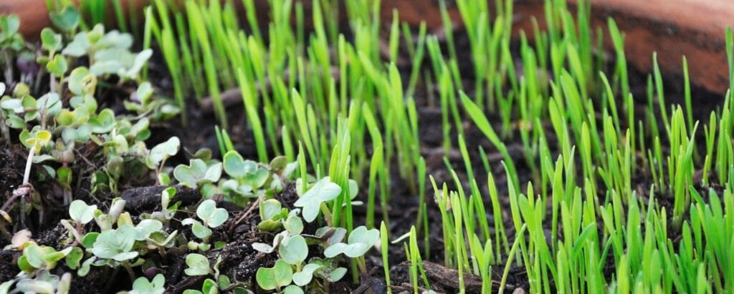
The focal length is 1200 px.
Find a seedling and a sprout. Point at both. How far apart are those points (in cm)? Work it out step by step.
Seedling: at (206, 222), depth ~ 36.3 cm
Sprout: at (355, 243), depth ~ 35.8 cm
Offset across the image ~ 4.5 cm
Depth offset = 36.3 - 35.8 = 0.5 cm
Straight-line distance = sqrt(offset across the image**2 + depth offset**2) = sqrt(4.5**2 + 0.5**2) = 4.5 cm
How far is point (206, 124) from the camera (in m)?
0.475
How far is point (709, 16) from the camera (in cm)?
43.7
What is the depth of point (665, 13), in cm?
45.3
